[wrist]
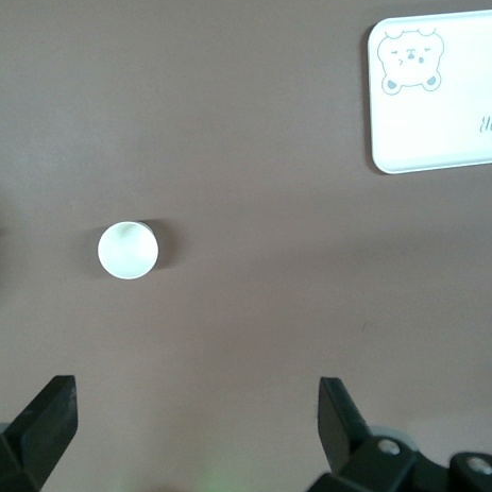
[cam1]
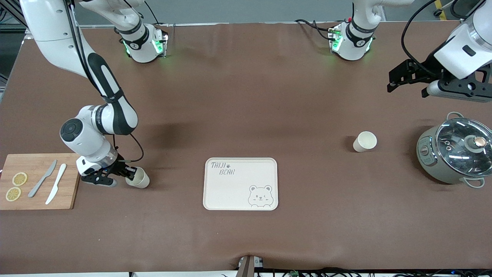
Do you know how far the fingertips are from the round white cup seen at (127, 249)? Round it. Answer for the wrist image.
The round white cup seen at (127, 249) is 40 cm away.
